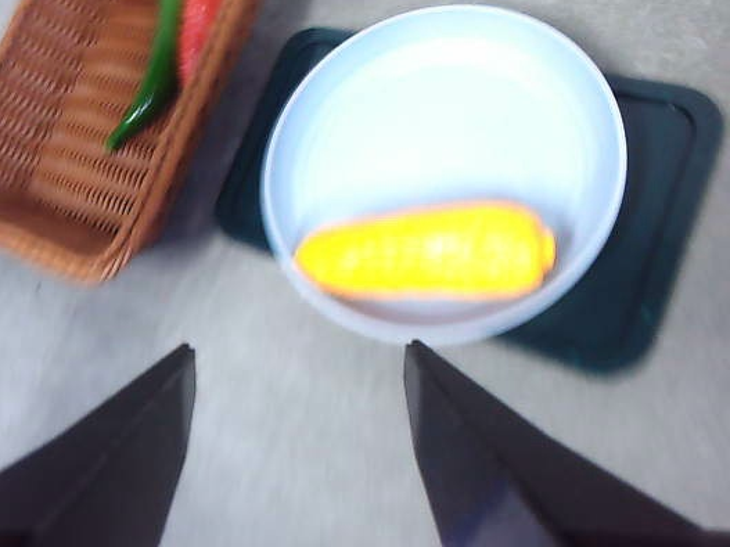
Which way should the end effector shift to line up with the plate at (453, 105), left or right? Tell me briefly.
Right, as far as I can tell.
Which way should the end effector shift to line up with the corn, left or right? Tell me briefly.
Right, as far as I can tell.
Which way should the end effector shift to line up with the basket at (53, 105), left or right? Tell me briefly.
Left, as far as I can tell.
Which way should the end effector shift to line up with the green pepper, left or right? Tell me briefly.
Left, as far as I can tell.
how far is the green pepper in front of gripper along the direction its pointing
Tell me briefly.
0.347 m from the fingertips.
